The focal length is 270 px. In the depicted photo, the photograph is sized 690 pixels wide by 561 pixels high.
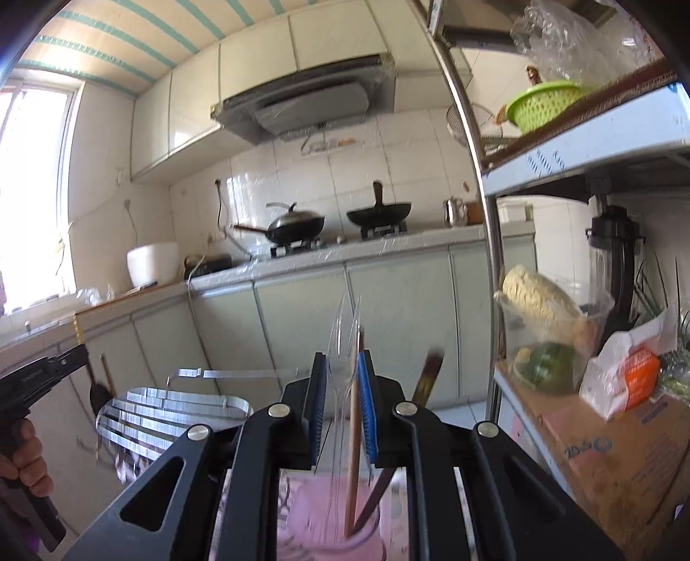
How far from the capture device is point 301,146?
4.645 ft

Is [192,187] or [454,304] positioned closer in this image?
[454,304]

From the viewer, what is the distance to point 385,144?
1.346 m

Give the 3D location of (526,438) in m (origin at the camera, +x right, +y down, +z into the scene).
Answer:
(0.412, 0.326, 0.427)

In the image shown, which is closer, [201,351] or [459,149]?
[201,351]

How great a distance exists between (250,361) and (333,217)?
0.904 meters

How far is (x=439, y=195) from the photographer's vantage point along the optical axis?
1363 millimetres

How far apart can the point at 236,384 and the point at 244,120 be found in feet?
4.558

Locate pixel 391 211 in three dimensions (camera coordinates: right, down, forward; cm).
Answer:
(20.4, -35.3, 108.8)

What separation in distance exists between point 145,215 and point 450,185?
1.931 meters

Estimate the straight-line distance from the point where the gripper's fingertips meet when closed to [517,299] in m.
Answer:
0.417

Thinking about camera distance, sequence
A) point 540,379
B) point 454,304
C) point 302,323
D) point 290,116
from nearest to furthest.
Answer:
point 540,379 → point 454,304 → point 302,323 → point 290,116

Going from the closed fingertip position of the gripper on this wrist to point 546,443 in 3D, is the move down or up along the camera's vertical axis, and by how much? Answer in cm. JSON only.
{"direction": "down", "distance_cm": 17.6}

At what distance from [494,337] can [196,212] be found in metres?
1.869

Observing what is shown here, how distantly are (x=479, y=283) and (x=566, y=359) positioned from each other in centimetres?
63.0

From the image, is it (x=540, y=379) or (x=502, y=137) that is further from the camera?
(x=502, y=137)

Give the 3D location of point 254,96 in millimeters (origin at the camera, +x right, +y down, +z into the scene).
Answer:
(-404, -894, 909)

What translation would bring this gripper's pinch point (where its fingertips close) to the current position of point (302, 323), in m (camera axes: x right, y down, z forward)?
(-0.166, 0.083, 0.923)

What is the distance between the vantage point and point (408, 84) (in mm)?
966

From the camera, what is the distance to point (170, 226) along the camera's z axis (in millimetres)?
1602

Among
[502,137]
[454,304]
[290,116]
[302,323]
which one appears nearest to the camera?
[502,137]

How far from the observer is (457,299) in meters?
0.936

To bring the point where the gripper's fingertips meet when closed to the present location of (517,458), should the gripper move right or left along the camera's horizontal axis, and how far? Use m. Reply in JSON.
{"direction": "right", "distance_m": 0.046}

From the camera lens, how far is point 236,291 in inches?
41.89

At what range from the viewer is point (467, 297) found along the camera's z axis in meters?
0.929

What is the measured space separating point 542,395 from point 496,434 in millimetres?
416

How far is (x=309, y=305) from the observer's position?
1031 mm
